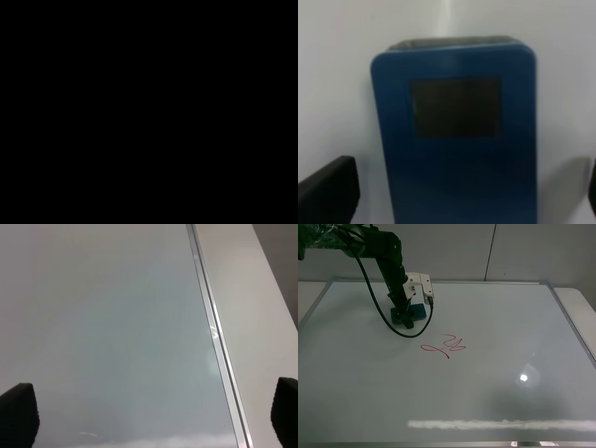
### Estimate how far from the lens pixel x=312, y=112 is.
Pixel x=312, y=112 appears at a camera distance of 0.134 metres.

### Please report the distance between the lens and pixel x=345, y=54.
Looking through the camera, pixel x=345, y=54 is about 0.124 metres away.

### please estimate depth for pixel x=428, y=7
Pixel x=428, y=7 is at a depth of 0.115 metres.

